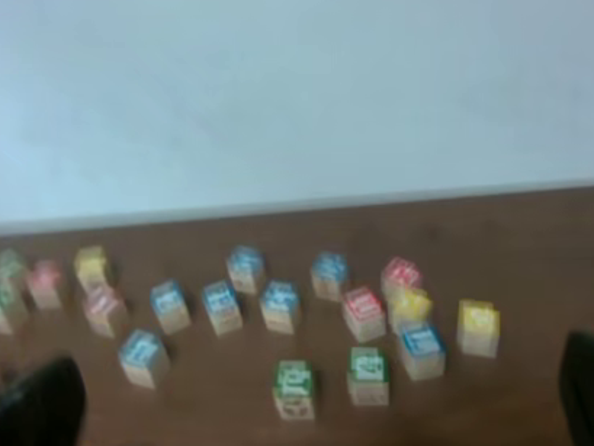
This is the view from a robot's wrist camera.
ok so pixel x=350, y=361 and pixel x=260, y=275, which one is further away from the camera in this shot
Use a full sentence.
Depth comparison of pixel x=350, y=361 and pixel x=260, y=275: the farther is pixel x=260, y=275.
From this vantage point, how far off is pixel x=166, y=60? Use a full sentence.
From where the picture was taken, pixel x=166, y=60 is about 56.6 cm away.
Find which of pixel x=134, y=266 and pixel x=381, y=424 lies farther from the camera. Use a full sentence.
Checking pixel x=134, y=266 against pixel x=381, y=424, the farther from the camera turns out to be pixel x=134, y=266.
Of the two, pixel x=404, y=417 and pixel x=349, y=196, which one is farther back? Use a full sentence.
Measured from the camera, the farther of pixel x=404, y=417 and pixel x=349, y=196 is pixel x=349, y=196.
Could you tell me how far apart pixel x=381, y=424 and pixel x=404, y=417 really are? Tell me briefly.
Straight-line distance, pixel x=381, y=424 to pixel x=404, y=417: 2.1 cm.
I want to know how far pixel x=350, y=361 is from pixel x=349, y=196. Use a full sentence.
The straight-line distance between pixel x=350, y=361 and pixel x=349, y=196 is 27.5 cm.
